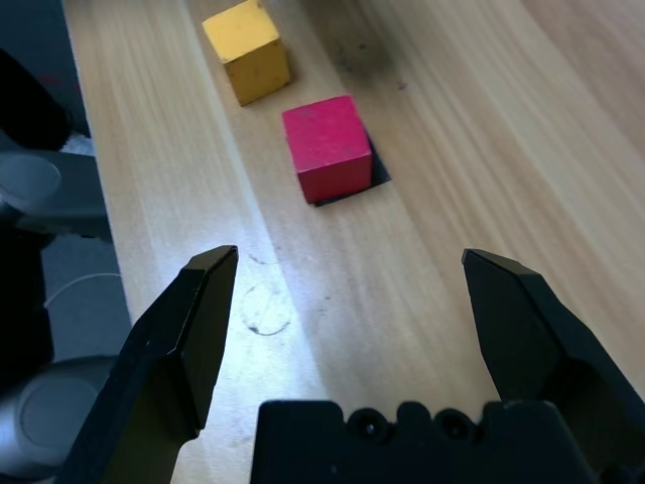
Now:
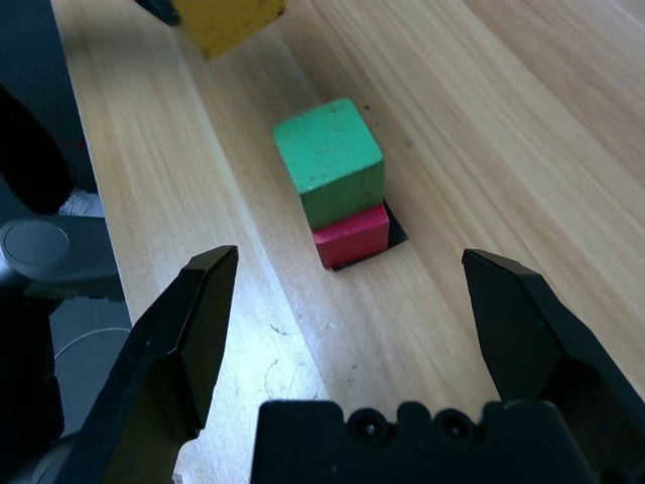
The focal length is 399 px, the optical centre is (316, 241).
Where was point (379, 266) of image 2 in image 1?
[360, 204]
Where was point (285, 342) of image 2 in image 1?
[263, 271]
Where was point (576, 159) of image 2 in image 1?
[568, 110]
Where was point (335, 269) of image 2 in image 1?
[316, 205]
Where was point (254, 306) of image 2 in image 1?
[234, 235]
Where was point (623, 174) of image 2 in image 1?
[612, 128]
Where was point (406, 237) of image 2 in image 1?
[389, 178]
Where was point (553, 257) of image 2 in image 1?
[533, 205]
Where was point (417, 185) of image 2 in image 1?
[406, 127]
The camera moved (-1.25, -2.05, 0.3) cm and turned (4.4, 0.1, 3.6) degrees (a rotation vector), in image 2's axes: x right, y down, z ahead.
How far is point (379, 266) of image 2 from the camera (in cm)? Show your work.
Match in image 1: (360, 204)
Lens distortion: small
With the camera's turn undone = (360, 204) rotated by (-4.4, -0.1, -3.6) degrees = (358, 232)
Disparity in y = 232 - 266 = -34 px
Pixels from centre = 232 - 241 = -9 px
Depth = (focal length * move down - pixels from centre * move ahead) / disparity = (399 * (-2.05) - (-9) * 0.3) / (-34) = (-817.95 - (-2.7)) / (-34) = -815.25 / (-34) = 24.0 cm
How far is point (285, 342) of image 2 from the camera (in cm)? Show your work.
Match in image 1: (263, 271)
Lens distortion: small
With the camera's turn undone = (263, 271) rotated by (-4.4, -0.1, -3.6) degrees = (265, 305)
Disparity in y = 305 - 342 = -37 px
Pixels from centre = 305 - 241 = 64 px
Depth = (focal length * move down - pixels from centre * move ahead) / disparity = (399 * (-2.05) - 64 * 0.3) / (-37) = (-817.95 - 19.2) / (-37) = -837.15 / (-37) = 22.6 cm
